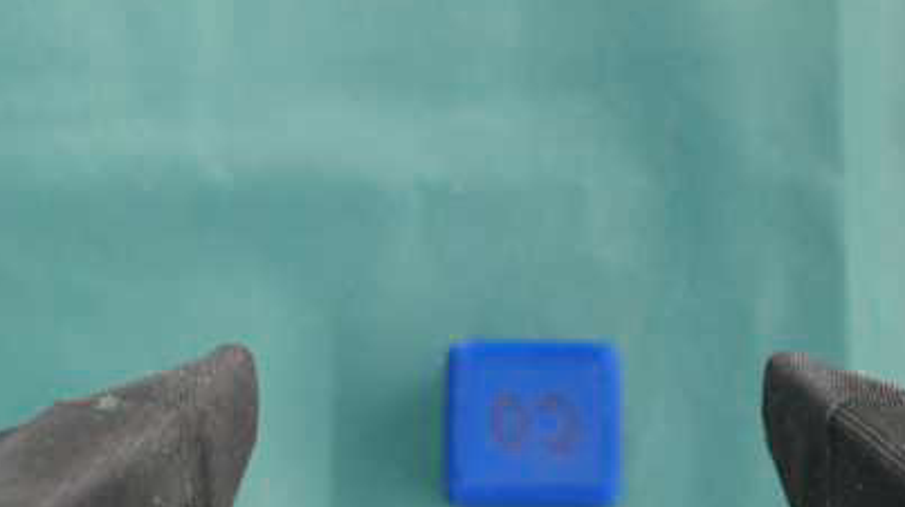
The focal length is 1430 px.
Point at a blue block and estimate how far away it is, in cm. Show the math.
Position in the image: (533, 427)
Opposite edges: (445, 427), (620, 427)
Span in pixels = 620 − 445 = 175 px
Actual span ≈ 3.9 cm
Distance = focal length × actual span / span in pixels = 1430 × 3.9 / 175 = 31.9 cm
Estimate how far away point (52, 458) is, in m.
0.121
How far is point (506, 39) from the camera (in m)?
0.376
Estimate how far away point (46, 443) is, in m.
0.125
